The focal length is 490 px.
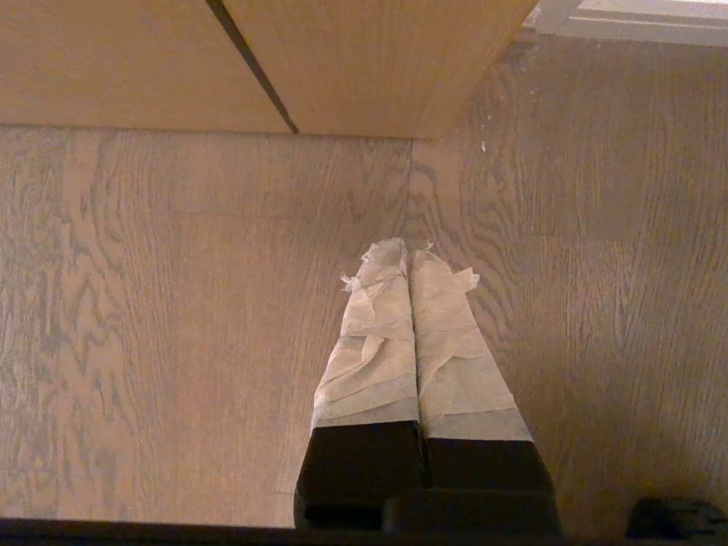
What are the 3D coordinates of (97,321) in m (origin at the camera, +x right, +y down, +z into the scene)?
(-0.322, 0.059, 0.585)

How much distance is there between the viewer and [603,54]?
1.865 feet

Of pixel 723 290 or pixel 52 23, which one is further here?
pixel 723 290

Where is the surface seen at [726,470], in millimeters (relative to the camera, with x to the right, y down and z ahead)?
(444, 242, 602)

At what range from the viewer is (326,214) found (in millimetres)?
577

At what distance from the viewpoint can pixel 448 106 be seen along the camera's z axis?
424 millimetres

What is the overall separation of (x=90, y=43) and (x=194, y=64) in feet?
0.208

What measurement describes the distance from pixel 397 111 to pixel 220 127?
0.207 m

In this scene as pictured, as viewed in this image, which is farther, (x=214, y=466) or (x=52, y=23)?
(x=214, y=466)

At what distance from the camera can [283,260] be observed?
58.1 centimetres

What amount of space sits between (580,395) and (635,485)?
13.5 centimetres

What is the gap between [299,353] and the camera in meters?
0.588

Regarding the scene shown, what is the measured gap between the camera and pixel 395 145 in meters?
0.572

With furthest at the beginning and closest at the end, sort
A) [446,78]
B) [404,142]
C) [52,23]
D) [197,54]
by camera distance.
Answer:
[404,142]
[446,78]
[197,54]
[52,23]

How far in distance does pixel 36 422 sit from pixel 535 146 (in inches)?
27.12

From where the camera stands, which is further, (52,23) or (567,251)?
(567,251)

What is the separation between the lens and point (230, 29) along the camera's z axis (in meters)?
0.279

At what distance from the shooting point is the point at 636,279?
58.6 centimetres

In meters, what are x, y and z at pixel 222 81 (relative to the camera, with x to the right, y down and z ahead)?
(-0.108, -0.145, 0.373)

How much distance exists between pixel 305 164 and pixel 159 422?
359mm

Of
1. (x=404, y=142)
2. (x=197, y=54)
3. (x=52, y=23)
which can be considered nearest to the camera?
(x=52, y=23)

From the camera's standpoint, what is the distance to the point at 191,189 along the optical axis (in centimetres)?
57.4

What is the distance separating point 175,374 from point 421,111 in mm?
414
